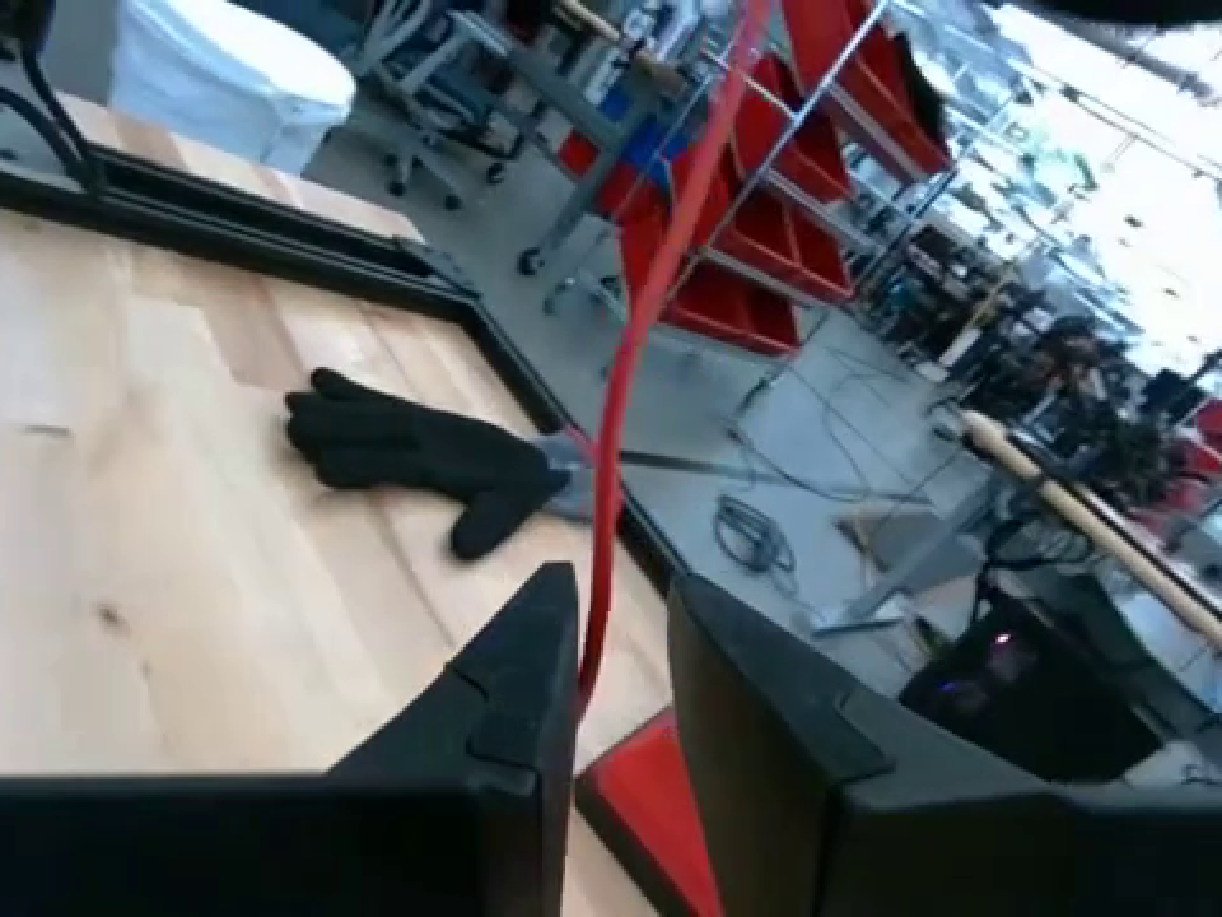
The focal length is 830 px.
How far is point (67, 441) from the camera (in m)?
0.328
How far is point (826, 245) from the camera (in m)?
3.503
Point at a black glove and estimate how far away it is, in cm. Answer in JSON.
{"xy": [372, 441], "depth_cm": 42.6}
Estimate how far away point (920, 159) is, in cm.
322.5
